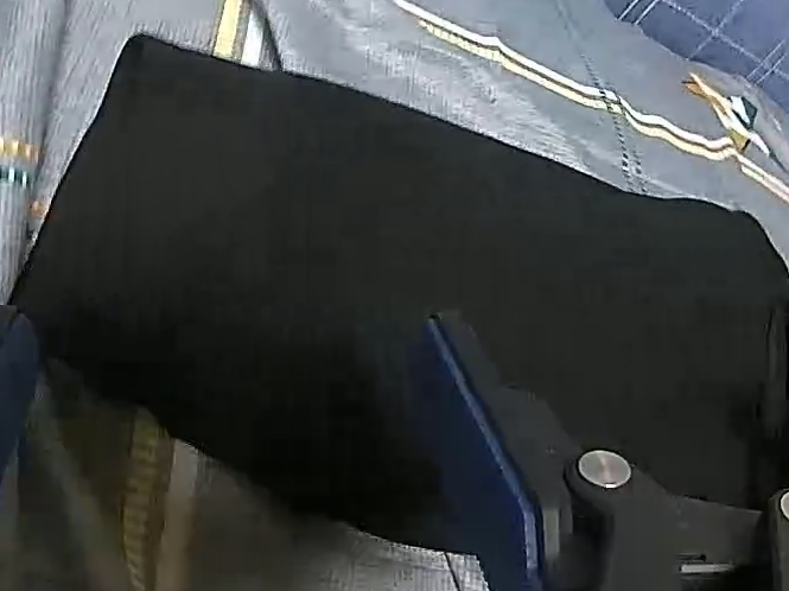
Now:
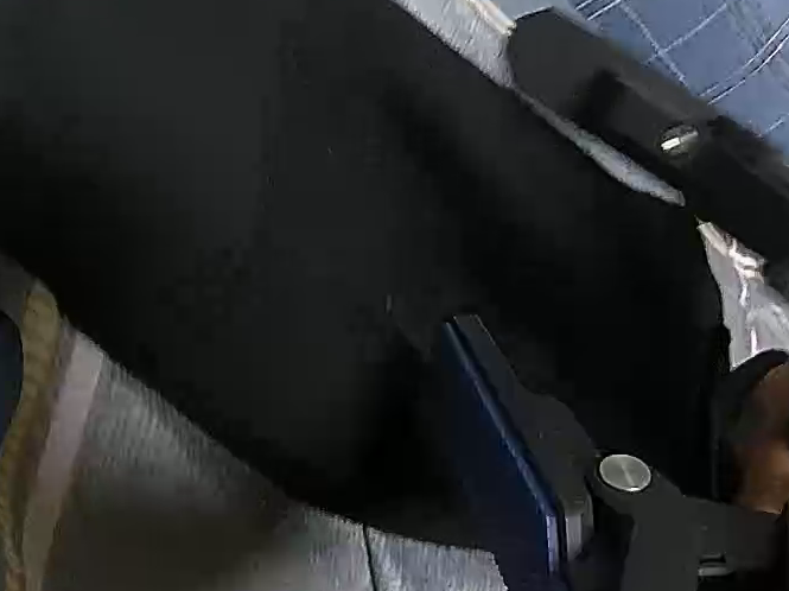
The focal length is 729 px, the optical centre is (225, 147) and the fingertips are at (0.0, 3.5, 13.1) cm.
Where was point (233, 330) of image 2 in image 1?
[291, 416]
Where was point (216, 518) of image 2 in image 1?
[310, 561]
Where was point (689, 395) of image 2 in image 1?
[771, 395]
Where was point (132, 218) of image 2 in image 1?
[197, 349]
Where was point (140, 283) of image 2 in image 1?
[209, 388]
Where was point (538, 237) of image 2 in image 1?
[594, 268]
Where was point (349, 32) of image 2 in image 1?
[362, 142]
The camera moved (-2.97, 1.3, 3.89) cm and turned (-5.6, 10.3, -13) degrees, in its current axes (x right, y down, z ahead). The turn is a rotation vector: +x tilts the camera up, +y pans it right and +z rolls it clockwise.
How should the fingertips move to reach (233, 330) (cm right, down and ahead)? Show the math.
In image 1: (291, 416)
Lens distortion: small
With the camera's turn undone = (291, 416) rotated by (5.6, -10.3, 13) degrees = (108, 333)
Parallax in x = 108 - 233 = -125 px
Pixels from centre = 108 - 225 = -117 px
Depth = (focal length * move right - pixels from centre * move ahead) / parallax = (729 * (-2.97) - (-117) * 3.89) / (-125) = (-2165.13 - (-455.13)) / (-125) = -1710 / (-125) = 13.7 cm
Right of the camera = (x - centre x) * depth / focal length = (233 - 225) * 13.7 / 729 = 0.2 cm
Down from the camera = (y - centre y) * depth / focal length = (330 - 147) * 13.7 / 729 = 3.4 cm
Offset = (right, down, depth) - fingertips = (0.2, 3.4, 13.7) - (0.0, 3.5, 13.1) = (0.2, -0.1, 0.6) cm
Is that point where the fingertips would close? maybe
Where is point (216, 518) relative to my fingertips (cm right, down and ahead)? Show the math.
In image 1: (310, 561)
Lens distortion: large, but it mostly cancels out here
With the camera's turn undone = (310, 561) rotated by (5.6, -10.3, 13) degrees = (95, 468)
Parallax in x = 95 - 216 = -121 px
Pixels from centre = 95 - 225 = -130 px
Depth = (focal length * move right - pixels from centre * move ahead) / parallax = (729 * (-2.97) - (-130) * 3.89) / (-121) = (-2165.13 - (-505.7)) / (-121) = -1659.43 / (-121) = 13.7 cm
Right of the camera ~ -0.2 cm
Down from the camera ~ 7.7 cm
Offset = (right, down, depth) - fingertips = (-0.2, 7.7, 13.7) - (0.0, 3.5, 13.1) = (-0.2, 4.2, 0.6) cm
Is that point where the fingertips would close? no
